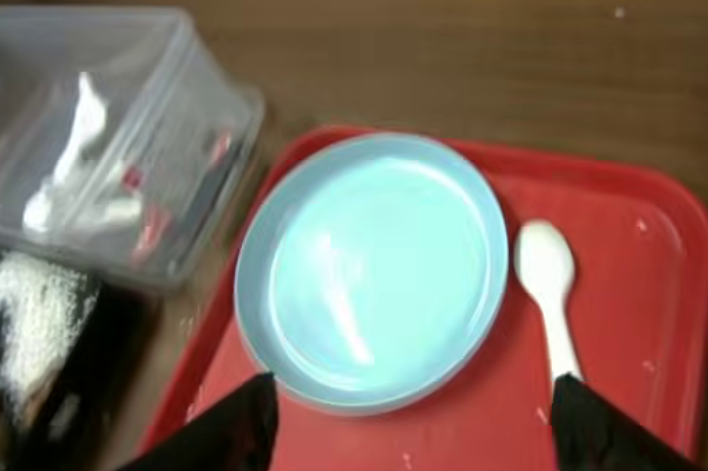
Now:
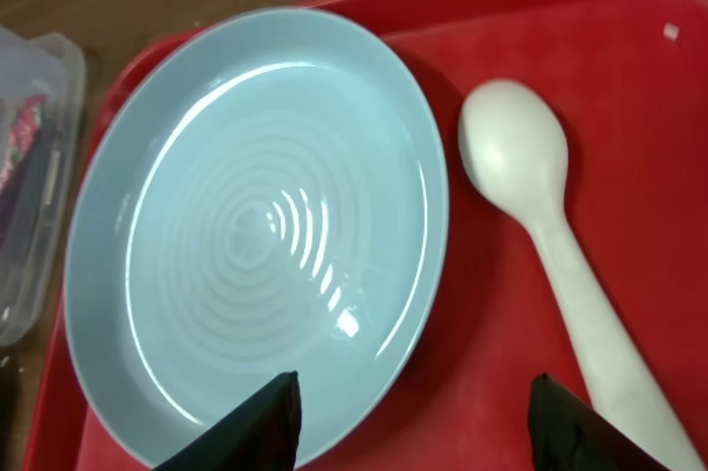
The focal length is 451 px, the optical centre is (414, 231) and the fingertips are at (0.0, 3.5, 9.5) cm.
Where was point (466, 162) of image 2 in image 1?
[516, 262]
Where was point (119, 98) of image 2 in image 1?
[302, 152]
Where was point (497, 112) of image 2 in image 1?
[540, 238]
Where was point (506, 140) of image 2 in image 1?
[542, 256]
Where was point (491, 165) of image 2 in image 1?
[530, 267]
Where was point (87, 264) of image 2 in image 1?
[253, 251]
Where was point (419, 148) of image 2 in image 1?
[491, 251]
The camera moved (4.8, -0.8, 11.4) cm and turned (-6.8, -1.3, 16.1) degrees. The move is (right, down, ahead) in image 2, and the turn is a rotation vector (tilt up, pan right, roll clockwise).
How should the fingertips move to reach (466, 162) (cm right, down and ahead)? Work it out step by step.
Same point in image 1: (516, 262)
Lens distortion: small
Without the rotation = (516, 262) rotated by (6.8, 1.3, -16.1) degrees = (524, 178)
Shift in x = 524 − 466 = 58 px
Pixels from centre = 524 − 414 = 110 px
Depth = (focal length × move right − pixels from centre × move ahead) / shift = (451 × 4.8 − 110 × 11.4) / 58 = (2164.8 − 1254) / 58 = 910.8 / 58 = 15.7 cm
Right of the camera = (x − centre x) × depth / focal length = (466 − 414) × 15.7 / 451 = 1.8 cm
Down from the camera = (y − centre y) × depth / focal length = (162 − 231) × 15.7 / 451 = -2.4 cm
Offset = (right, down, depth) − fingertips = (1.8, -2.4, 15.7) − (0.0, 3.5, 9.5) = (1.8, -5.9, 6.2) cm
Would the fingertips close on that exact spot? no
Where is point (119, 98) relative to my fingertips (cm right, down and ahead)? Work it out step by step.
Same point in image 1: (302, 152)
Lens distortion: small
Without the rotation = (302, 152) rotated by (6.8, 1.3, -16.1) degrees = (285, 131)
Shift in x = 285 − 119 = 166 px
Pixels from centre = 285 − 414 = -129 px
Depth = (focal length × move right − pixels from centre × move ahead) / shift = (451 × 4.8 − (-129) × 11.4) / 166 = (2164.8 − (-1470.6)) / 166 = 3635.4 / 166 = 21.9 cm
Right of the camera ≈ -14.5 cm
Down from the camera ≈ -6.5 cm
Offset = (right, down, depth) − fingertips = (-14.5, -6.5, 21.9) − (0.0, 3.5, 9.5) = (-14.5, -10.0, 12.4) cm
Would the fingertips close on that exact spot? no
